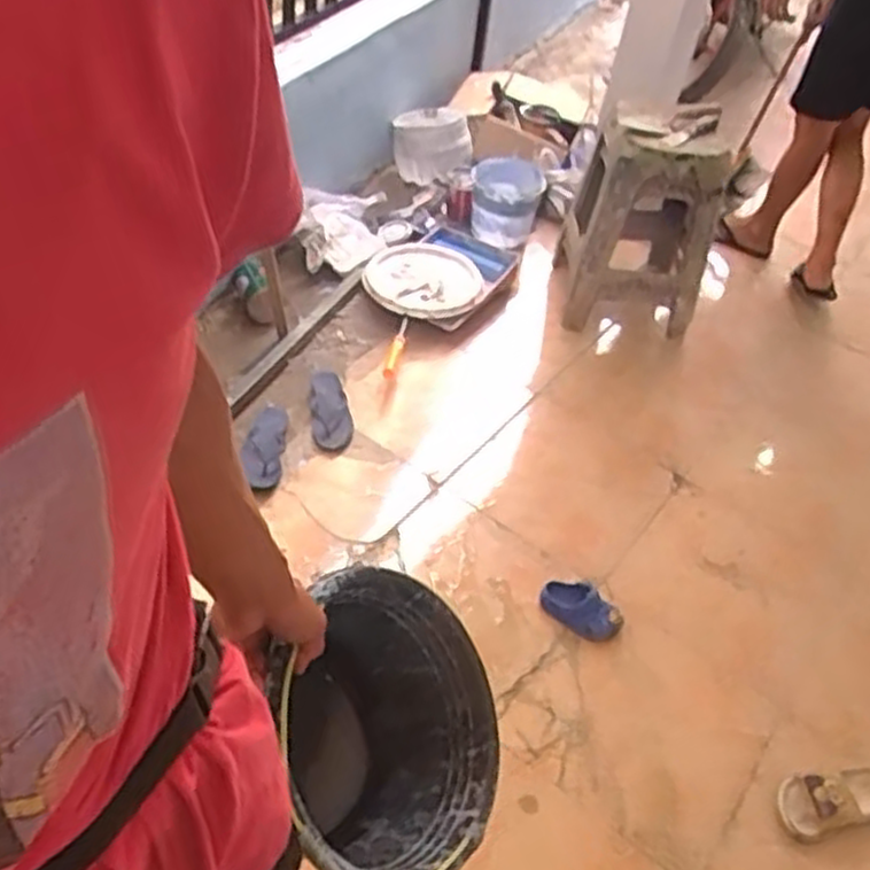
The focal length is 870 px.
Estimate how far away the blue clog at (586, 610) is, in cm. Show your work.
Opposite edges: (545, 583), (619, 632)
Real size ≈ 17.0 cm
Size in the image = √((619 - 545)² + (632 - 583)²) = 89 px
Distance from the camera = focal length · real size / size in the image = 870 · 17.0 / 89 = 166.2 cm
